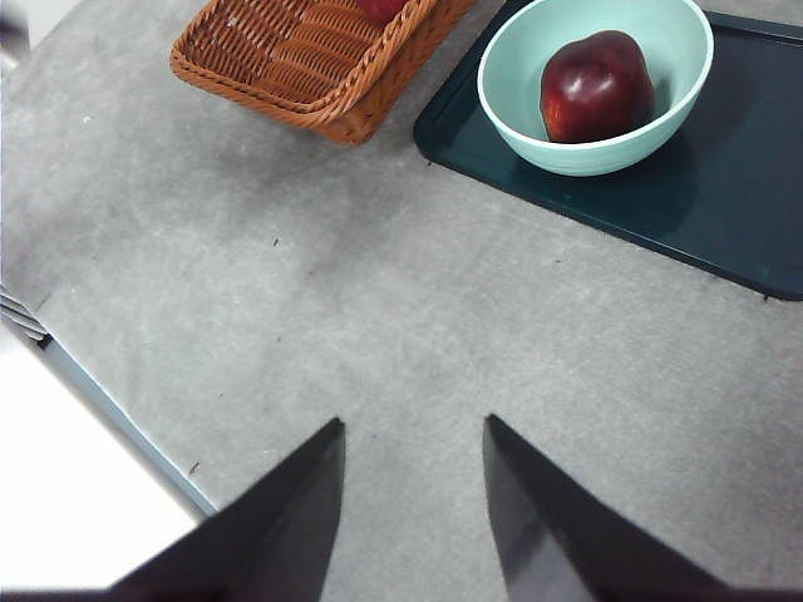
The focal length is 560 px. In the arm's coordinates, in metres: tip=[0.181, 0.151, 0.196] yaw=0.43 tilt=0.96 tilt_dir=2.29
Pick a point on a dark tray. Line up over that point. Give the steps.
Dark tray: pixel (715, 201)
Spot straight below the gripper: (548, 541)
Error right in the picture ~ 0.108 m
Error up in the picture ~ 0.164 m
Picture right, in the arm's axes = (cos(yaw), sin(yaw)) = (cos(0.43), sin(0.43)) = (0.909, 0.417)
Picture up, in the arm's axes = (-sin(yaw), cos(yaw)) = (-0.417, 0.909)
Move = error right * picture right + error up * picture up = 0.108 * (0.909, 0.417) + 0.164 * (-0.417, 0.909) = (0.030, 0.194) m
Target = tip + move = (0.181, 0.151) + (0.030, 0.194) = (0.211, 0.345) m
Length of the move = sqrt(0.030**2 + 0.194**2) = 0.196 m
Lined up before the move (within 0.02 m)? 0.196 >= 0.02, so no
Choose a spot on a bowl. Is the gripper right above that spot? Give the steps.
Bowl: pixel (670, 30)
Spot straight below the gripper: (548, 541)
Error right in the picture ~ 0.103 m
Error up in the picture ~ 0.250 m
Picture right, in the arm's axes = (cos(yaw), sin(yaw)) = (cos(0.43), sin(0.43)) = (0.909, 0.417)
Picture up, in the arm's axes = (-sin(yaw), cos(yaw)) = (-0.417, 0.909)
Move = error right * picture right + error up * picture up = 0.103 * (0.909, 0.417) + 0.250 * (-0.417, 0.909) = (-0.011, 0.270) m
Target = tip + move = (0.181, 0.151) + (-0.011, 0.270) = (0.170, 0.421) m
Length of the move = sqrt((-0.011)**2 + 0.270**2) = 0.270 m
Lined up (within 0.02 m)? 0.270 >= 0.02, so no
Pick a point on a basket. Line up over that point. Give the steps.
Basket: pixel (308, 63)
Spot straight below the gripper: (548, 541)
Error right in the picture ~ -0.150 m
Error up in the picture ~ 0.365 m
Picture right, in the arm's axes = (cos(yaw), sin(yaw)) = (cos(0.43), sin(0.43)) = (0.909, 0.417)
Picture up, in the arm's axes = (-sin(yaw), cos(yaw)) = (-0.417, 0.909)
Move = error right * picture right + error up * picture up = -0.150 * (0.909, 0.417) + 0.365 * (-0.417, 0.909) = (-0.289, 0.269) m
Target = tip + move = (0.181, 0.151) + (-0.289, 0.269) = (-0.108, 0.420) m
Length of the move = sqrt((-0.289)**2 + 0.269**2) = 0.395 m
Lined up before the move (within 0.02 m)? 0.395 >= 0.02, so no
